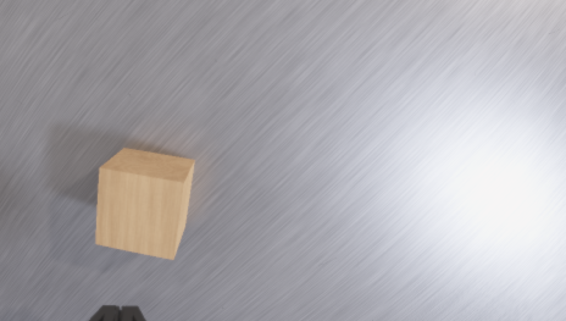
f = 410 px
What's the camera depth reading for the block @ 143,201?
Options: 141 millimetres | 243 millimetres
141 millimetres
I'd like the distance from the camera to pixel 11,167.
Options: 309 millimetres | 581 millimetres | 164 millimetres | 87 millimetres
164 millimetres
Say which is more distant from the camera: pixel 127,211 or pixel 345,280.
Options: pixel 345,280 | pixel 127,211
pixel 345,280
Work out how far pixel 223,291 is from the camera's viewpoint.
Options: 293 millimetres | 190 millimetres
190 millimetres
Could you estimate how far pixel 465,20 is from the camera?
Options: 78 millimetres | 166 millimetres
166 millimetres
